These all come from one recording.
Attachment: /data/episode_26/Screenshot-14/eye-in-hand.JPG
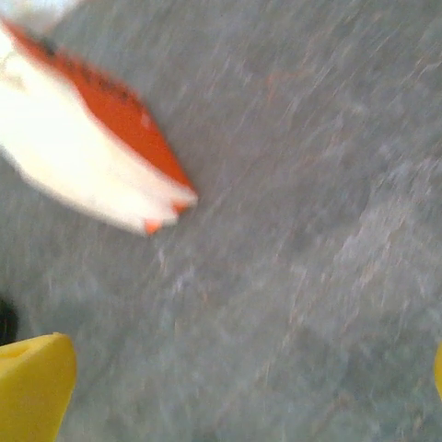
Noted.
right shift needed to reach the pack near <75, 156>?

no

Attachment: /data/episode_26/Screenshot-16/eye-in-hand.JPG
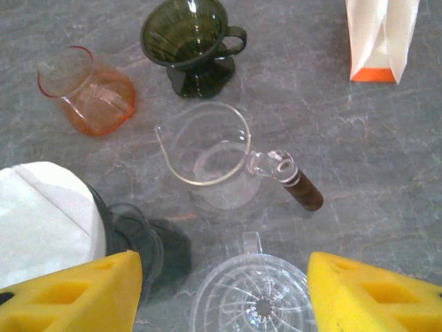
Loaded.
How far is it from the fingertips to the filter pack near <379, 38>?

about 0.301 metres

